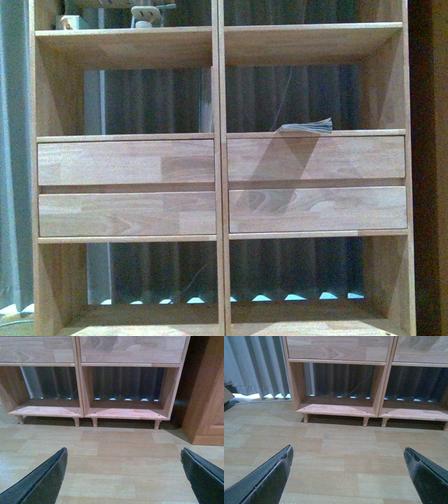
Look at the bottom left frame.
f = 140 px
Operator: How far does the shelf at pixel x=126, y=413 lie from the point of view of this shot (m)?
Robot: 1.07 m
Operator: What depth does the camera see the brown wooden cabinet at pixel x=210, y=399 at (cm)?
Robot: 75 cm
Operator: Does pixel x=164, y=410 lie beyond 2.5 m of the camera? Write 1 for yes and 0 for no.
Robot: 0
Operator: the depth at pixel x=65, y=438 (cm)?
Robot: 96 cm
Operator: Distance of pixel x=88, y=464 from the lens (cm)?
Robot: 77 cm
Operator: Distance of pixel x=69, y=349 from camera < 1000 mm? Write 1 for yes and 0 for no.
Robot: 1
